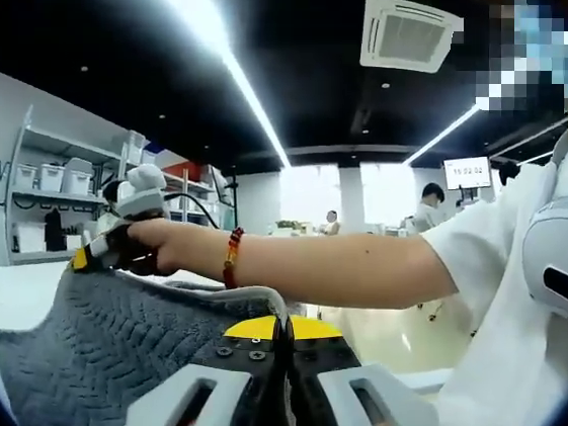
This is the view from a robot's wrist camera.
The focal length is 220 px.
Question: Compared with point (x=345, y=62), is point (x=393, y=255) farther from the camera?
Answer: no

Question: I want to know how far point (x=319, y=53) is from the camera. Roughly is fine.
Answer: roughly 1.9 m

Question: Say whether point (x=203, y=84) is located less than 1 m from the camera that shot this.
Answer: no

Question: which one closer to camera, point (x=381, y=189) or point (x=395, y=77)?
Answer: point (x=395, y=77)

